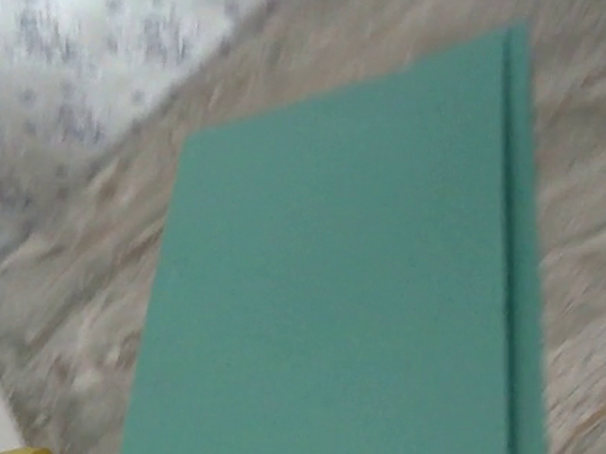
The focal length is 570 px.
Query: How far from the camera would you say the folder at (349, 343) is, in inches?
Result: 10.8 in.
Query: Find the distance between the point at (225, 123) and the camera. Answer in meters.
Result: 0.398 m.
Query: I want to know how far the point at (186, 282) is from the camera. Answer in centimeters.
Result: 36.0 cm.
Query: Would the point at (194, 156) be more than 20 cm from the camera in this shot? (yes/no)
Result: Yes.
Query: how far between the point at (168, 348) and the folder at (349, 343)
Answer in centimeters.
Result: 12.9 cm.
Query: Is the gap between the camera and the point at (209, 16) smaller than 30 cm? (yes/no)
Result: No.
